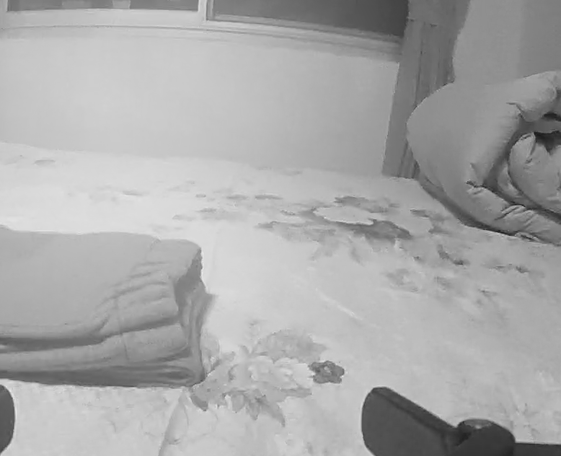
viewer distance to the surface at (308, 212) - 1.0 metres.
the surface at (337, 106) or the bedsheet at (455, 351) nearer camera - The bedsheet at (455, 351).
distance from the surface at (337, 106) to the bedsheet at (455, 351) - 1.6 metres.
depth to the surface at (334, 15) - 1.9 metres.
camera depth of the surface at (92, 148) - 1.9 metres.
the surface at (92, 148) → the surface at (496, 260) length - 1.5 metres.
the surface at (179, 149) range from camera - 1.9 metres.
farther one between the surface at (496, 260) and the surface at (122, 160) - The surface at (122, 160).
